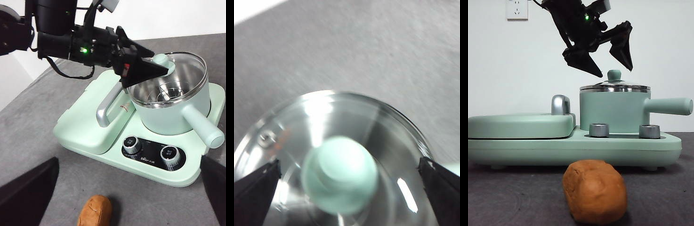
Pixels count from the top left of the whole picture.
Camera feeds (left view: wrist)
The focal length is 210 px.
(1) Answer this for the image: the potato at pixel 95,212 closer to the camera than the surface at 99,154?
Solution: Yes
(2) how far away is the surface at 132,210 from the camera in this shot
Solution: 40.1 centimeters
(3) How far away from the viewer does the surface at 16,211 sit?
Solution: 8.8 centimeters
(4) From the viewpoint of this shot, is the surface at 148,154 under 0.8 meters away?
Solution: Yes
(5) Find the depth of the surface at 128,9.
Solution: 81.7 centimeters
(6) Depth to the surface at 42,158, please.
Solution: 60.5 centimeters
